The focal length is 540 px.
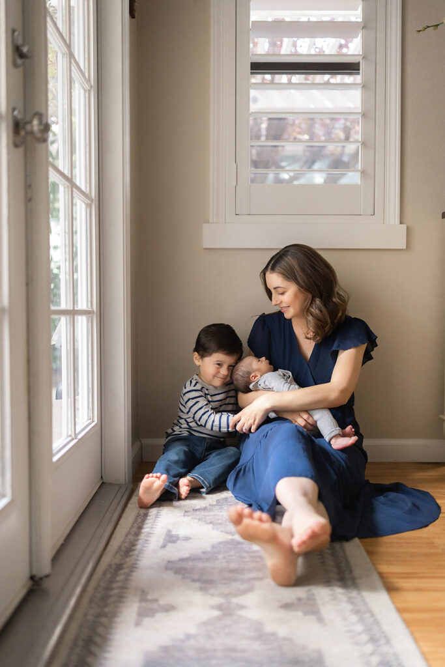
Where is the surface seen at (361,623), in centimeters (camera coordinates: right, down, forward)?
(28, 58, 107)

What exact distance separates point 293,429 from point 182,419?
63cm

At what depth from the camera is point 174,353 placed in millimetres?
2350

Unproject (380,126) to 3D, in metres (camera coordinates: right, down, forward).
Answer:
(0.66, -0.87, 2.28)

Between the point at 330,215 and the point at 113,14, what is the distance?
112cm

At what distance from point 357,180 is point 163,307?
0.99 metres

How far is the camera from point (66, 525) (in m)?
1.47

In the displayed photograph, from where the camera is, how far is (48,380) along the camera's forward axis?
3.91ft

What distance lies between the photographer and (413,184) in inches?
91.1

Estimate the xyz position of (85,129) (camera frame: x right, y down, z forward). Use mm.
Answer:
(-442, -660, 1747)

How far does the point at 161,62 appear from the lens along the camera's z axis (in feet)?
7.47

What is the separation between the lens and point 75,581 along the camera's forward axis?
1200 mm

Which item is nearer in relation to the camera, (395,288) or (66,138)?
(66,138)

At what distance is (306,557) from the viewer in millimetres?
1377

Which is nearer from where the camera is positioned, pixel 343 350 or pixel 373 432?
pixel 343 350

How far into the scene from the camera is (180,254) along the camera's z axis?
91.4 inches

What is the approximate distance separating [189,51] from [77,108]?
32.8 inches

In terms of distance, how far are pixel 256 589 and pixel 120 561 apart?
360mm

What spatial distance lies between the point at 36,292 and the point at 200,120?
1.42 m

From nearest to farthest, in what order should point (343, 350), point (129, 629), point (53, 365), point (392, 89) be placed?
point (129, 629) → point (53, 365) → point (343, 350) → point (392, 89)

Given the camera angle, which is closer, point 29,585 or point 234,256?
point 29,585

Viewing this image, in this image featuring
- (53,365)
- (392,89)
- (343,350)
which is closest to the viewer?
(53,365)

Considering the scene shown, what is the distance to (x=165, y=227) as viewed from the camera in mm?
2316
